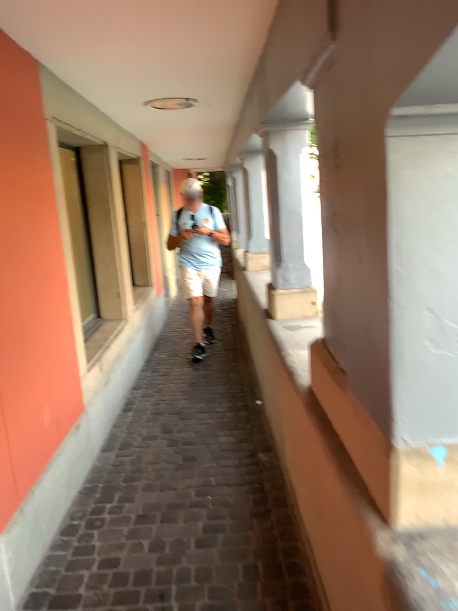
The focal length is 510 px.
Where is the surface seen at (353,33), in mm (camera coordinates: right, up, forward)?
(269, 589, 1111)

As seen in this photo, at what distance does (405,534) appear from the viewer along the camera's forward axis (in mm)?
1107

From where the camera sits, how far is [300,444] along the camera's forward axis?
2000mm

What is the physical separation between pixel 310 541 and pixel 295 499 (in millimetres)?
335

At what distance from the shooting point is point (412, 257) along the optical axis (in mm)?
1012

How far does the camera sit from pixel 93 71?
264 cm

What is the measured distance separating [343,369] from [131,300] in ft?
10.5

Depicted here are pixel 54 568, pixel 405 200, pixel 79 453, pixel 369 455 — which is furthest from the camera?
pixel 79 453

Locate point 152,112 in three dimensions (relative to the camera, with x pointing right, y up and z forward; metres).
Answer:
(-0.57, 1.42, 3.78)

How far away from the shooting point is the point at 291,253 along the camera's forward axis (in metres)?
3.02

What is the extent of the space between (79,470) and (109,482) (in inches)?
6.8

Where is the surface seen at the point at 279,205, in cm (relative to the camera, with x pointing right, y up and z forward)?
(28, 57, 294)

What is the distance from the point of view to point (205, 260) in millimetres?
4688

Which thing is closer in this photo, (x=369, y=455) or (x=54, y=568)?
(x=369, y=455)

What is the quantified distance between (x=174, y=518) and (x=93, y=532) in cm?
36

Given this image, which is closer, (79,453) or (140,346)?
(79,453)

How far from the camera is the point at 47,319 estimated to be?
2369 mm

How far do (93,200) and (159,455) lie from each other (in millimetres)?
2052

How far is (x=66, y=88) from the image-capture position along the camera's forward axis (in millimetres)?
2879

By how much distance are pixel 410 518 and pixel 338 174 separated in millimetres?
867

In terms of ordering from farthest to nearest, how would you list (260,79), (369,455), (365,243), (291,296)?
(291,296)
(260,79)
(369,455)
(365,243)

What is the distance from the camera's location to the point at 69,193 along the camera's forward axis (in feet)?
10.2

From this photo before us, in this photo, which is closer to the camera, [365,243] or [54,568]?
[365,243]
